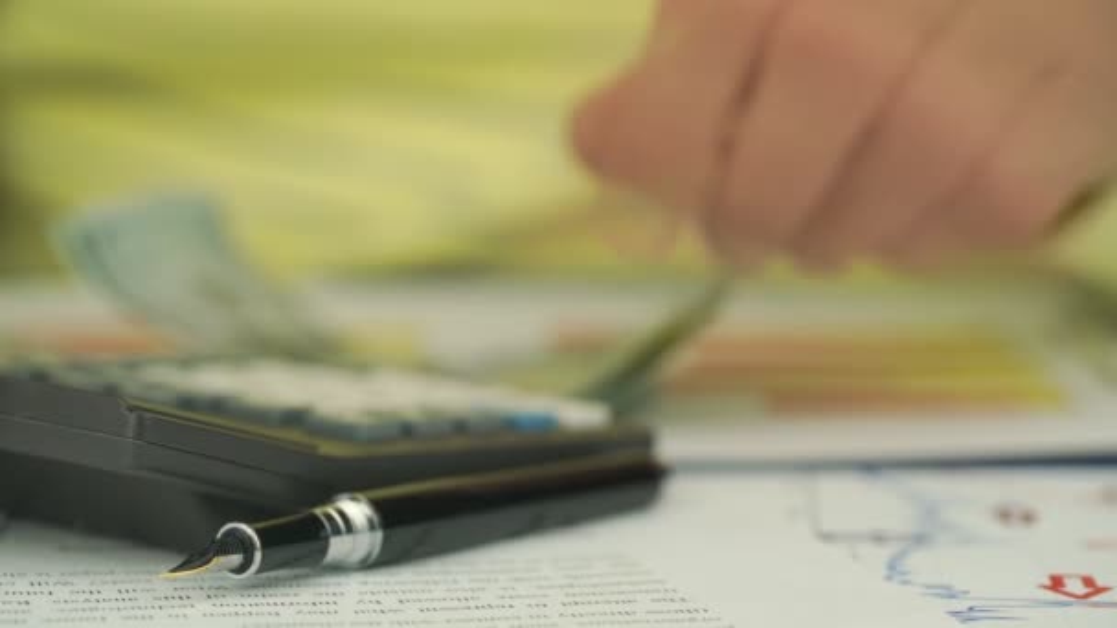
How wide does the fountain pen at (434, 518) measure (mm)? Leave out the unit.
13

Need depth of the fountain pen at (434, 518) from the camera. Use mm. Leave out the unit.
381

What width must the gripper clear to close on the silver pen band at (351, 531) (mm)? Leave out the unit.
10

